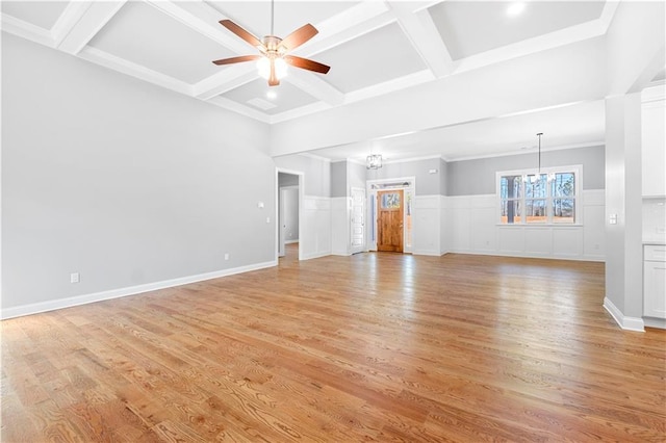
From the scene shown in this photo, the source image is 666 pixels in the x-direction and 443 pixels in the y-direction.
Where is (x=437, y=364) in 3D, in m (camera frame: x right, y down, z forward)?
(0.83, 1.14, 2.34)

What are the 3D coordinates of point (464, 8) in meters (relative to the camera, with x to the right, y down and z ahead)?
(1.43, -2.31, 3.19)

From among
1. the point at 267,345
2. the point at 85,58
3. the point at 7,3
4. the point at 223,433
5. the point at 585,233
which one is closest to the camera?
the point at 223,433

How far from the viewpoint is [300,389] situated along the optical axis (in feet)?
6.62

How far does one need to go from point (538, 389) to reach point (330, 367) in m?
1.45

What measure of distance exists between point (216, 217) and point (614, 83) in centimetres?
612

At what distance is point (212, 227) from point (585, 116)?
746cm

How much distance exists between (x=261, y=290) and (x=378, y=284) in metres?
1.97

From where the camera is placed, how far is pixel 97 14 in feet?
10.7

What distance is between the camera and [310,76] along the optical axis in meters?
4.61

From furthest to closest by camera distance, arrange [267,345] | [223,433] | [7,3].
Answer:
1. [7,3]
2. [267,345]
3. [223,433]

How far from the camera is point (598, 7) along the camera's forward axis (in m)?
3.17

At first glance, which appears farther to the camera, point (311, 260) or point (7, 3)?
point (311, 260)

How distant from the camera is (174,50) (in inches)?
160

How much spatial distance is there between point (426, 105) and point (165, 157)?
14.3ft

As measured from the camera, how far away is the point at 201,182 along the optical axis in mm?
5508

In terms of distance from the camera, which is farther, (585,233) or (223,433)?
(585,233)

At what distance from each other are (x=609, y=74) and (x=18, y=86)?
6.95 meters

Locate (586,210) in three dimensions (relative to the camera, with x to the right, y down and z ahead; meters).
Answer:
(6.63, -0.29, 7.69)

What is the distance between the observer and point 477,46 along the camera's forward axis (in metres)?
3.89

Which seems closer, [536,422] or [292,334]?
[536,422]

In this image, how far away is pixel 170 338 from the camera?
2885 mm

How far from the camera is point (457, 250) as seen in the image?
945cm
